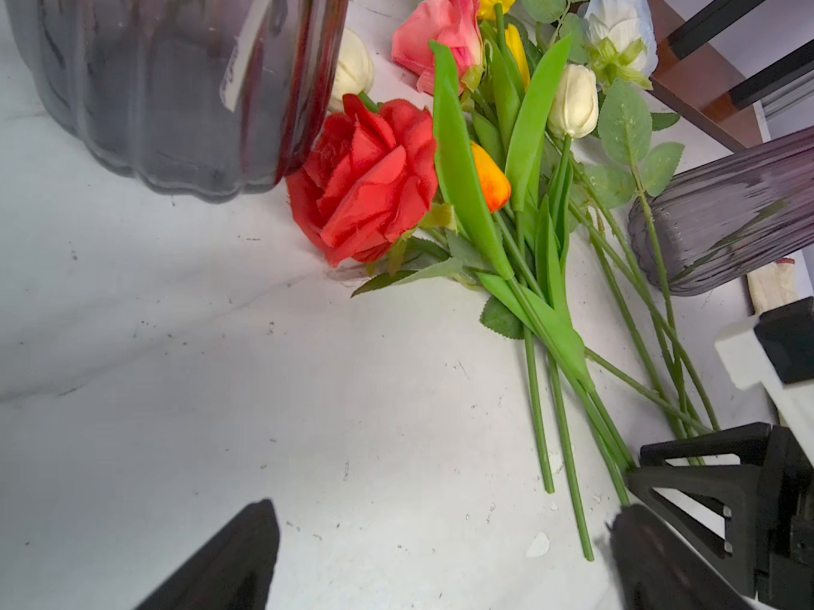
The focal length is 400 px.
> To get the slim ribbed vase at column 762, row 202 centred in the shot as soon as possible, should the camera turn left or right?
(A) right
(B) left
(A) right
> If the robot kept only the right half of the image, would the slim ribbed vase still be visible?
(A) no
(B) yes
(B) yes
